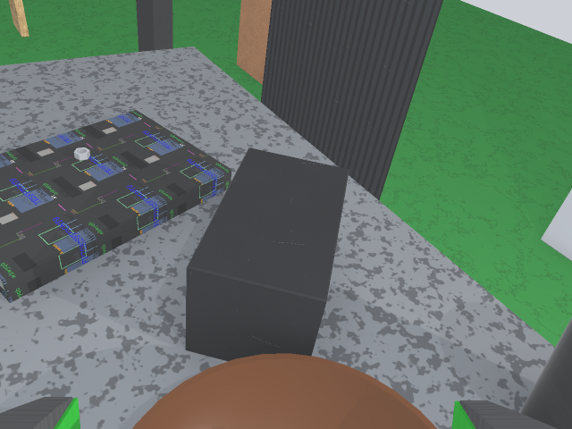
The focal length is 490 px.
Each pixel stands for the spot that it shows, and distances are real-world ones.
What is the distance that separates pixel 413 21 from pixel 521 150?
5.081 feet

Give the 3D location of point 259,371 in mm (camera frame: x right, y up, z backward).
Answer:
(-12, -72, -223)

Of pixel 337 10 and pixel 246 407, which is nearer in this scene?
pixel 246 407

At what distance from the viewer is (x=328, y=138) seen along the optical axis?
1.703m

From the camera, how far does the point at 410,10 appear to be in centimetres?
127.7

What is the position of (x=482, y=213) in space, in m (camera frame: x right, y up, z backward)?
(0.816, 0.005, -2.043)

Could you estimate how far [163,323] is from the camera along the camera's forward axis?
274 millimetres

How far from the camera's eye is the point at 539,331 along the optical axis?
1.566 meters

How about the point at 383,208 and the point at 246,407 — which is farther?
the point at 383,208

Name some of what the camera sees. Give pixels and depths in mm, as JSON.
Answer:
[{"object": "box", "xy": [265, 259], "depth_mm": 233}, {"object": "nut", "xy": [81, 154], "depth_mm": 354}, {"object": "book", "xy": [70, 198], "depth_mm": 321}]

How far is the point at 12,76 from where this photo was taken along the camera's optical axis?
48.3 centimetres

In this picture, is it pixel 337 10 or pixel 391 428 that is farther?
pixel 337 10

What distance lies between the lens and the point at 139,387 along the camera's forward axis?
9.54 inches

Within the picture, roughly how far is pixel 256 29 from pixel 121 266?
256.6 cm

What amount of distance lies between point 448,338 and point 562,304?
1.636 metres

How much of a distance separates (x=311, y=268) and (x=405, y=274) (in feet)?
0.405

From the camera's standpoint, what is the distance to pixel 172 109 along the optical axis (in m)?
0.474

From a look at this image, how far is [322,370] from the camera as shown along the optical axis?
8.89 inches
